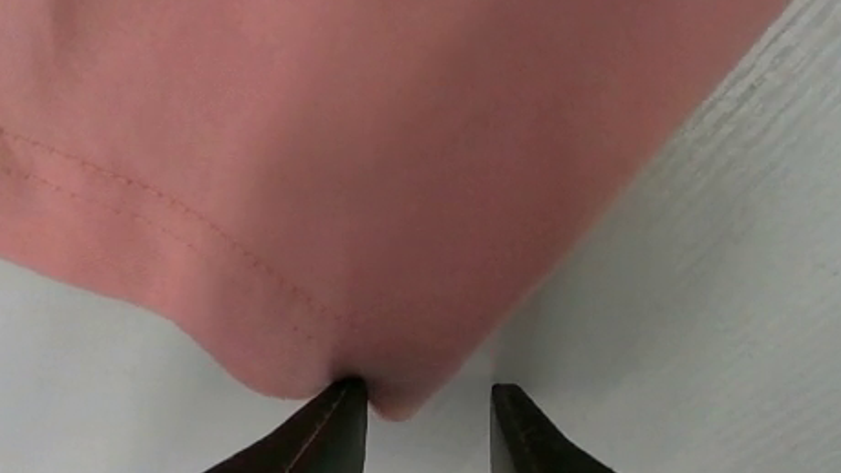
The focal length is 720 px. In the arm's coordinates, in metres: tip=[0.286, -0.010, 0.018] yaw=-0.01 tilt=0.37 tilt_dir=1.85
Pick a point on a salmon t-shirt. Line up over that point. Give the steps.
Salmon t-shirt: pixel (304, 112)
Where the gripper would land: (428, 393)
Error right in the image ≈ -0.020 m
Error up in the image ≈ 0.060 m
Image right, in the arm's axes = (cos(yaw), sin(yaw)) = (cos(-0.01), sin(-0.01)) = (1.000, -0.010)
Image up, in the arm's axes = (-sin(yaw), cos(yaw)) = (0.010, 1.000)
Move = error right × image right + error up × image up = -0.020 × (1.000, -0.010) + 0.060 × (0.010, 1.000) = (-0.019, 0.060) m
New position = tip + move = (0.286, -0.010) + (-0.019, 0.060) = (0.267, 0.050) m
Length of the move = √((-0.019)² + 0.060²) = 0.063 m
Lined up before moving (within 0.02 m)? 0.063 ≥ 0.02, so no
